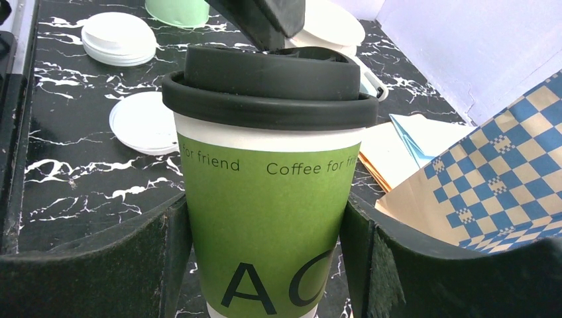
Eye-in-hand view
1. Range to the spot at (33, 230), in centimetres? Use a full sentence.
The spot at (33, 230) lies at roughly 23.8 cm from the camera.
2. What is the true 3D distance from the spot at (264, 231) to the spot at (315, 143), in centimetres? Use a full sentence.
distance from the spot at (264, 231) to the spot at (315, 143) is roughly 3.7 cm
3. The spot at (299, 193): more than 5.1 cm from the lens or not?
yep
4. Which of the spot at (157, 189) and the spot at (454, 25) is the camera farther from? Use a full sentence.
Of the two, the spot at (157, 189) and the spot at (454, 25), the farther is the spot at (454, 25).
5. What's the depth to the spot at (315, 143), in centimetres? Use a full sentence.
The z-distance from the camera to the spot at (315, 143) is 9.2 cm.
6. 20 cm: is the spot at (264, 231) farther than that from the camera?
nope
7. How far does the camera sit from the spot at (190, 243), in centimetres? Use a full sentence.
From the lens, the spot at (190, 243) is about 13.5 cm away.
